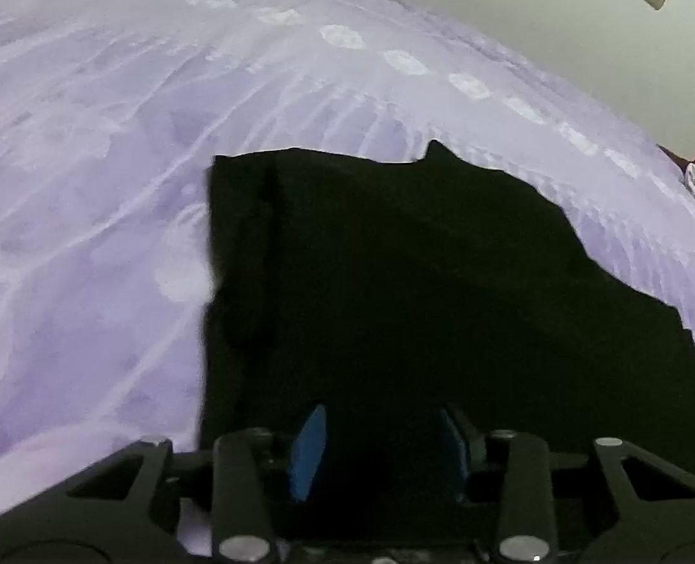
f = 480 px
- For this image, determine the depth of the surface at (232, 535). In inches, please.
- approx. 2.4 in
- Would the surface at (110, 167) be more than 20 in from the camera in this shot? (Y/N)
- N
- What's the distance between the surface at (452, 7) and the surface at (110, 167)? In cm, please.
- approx. 134.5 cm
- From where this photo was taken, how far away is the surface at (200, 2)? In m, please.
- approx. 0.535 m
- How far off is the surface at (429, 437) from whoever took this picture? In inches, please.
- approx. 7.6 in
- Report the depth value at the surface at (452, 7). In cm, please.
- approx. 125.9 cm
